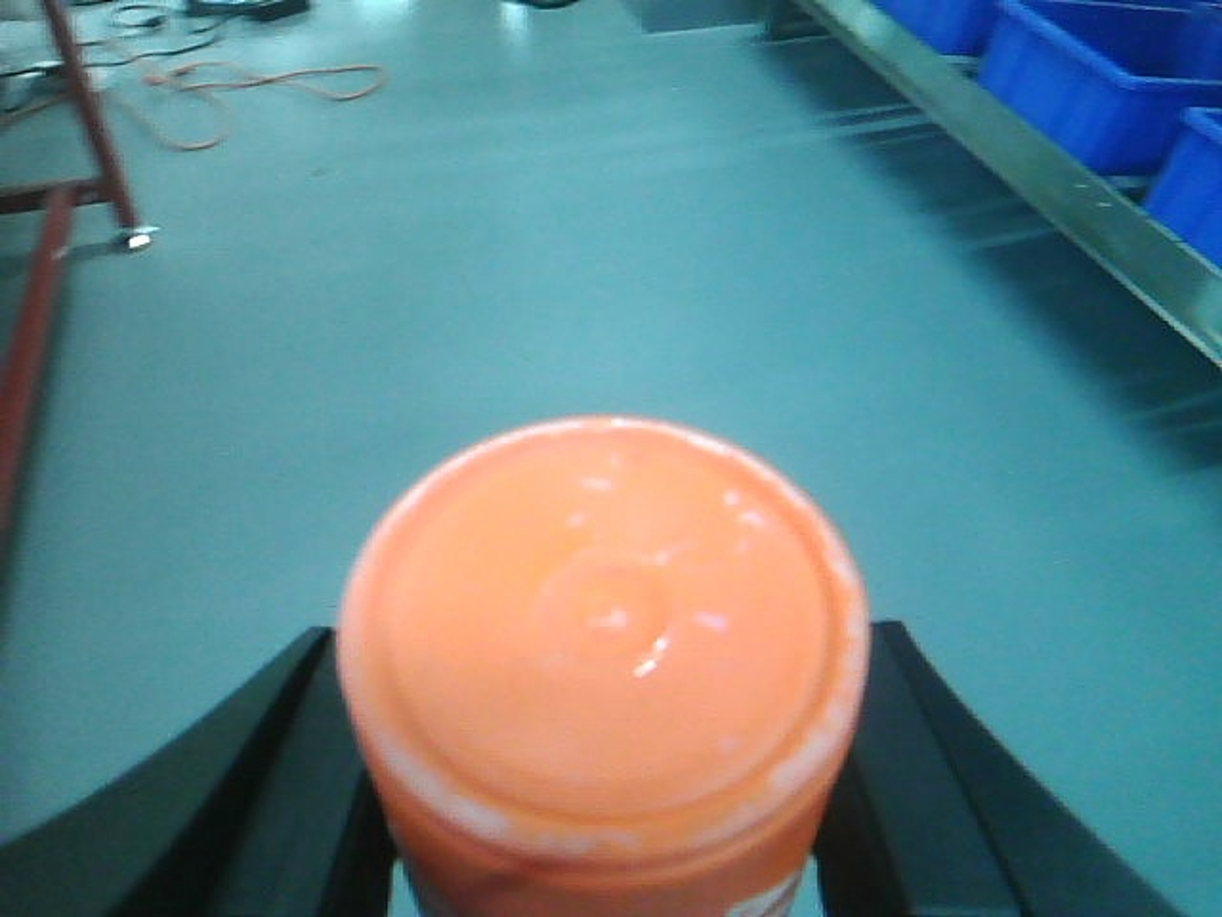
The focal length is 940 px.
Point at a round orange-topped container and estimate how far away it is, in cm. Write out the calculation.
Pixel: (602, 575)
Opposite edges: (338, 666), (867, 666)
Apparent span = 867 - 338 = 529 px
Actual span ≈ 5.1 cm
Depth = focal length · actual span / apparent span = 940 · 5.1 / 529 = 9.1 cm
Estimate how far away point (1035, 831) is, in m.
0.078
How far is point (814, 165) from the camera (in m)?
2.258
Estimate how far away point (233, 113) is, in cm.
249.7
